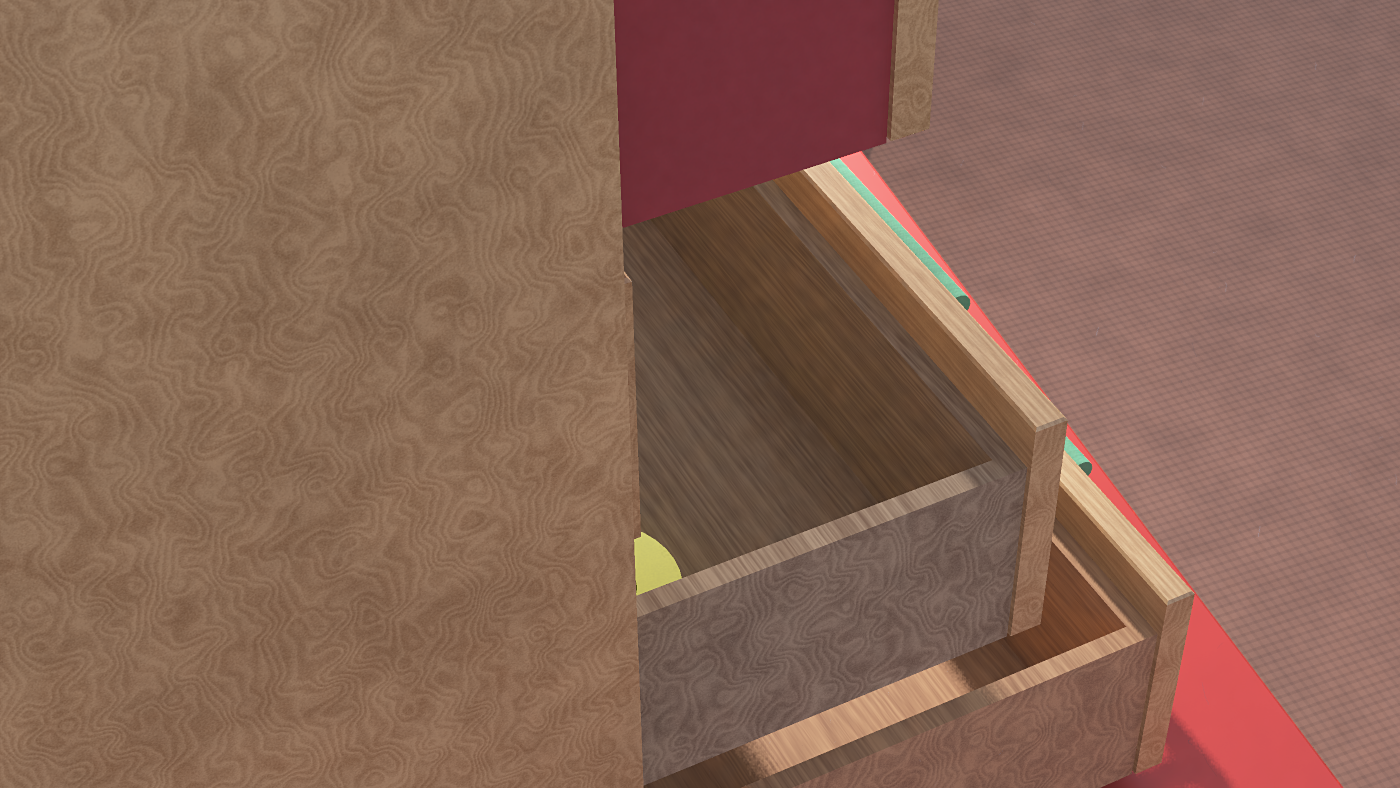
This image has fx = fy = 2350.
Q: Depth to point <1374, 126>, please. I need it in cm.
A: 260.5 cm
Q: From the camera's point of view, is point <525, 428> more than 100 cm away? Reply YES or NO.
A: NO
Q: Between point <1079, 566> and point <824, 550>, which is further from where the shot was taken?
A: point <1079, 566>
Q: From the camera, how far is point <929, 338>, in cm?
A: 77.7 cm
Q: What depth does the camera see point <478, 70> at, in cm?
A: 51.6 cm
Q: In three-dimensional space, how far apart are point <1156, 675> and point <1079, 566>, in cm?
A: 4.8 cm
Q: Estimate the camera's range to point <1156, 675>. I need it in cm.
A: 85.5 cm
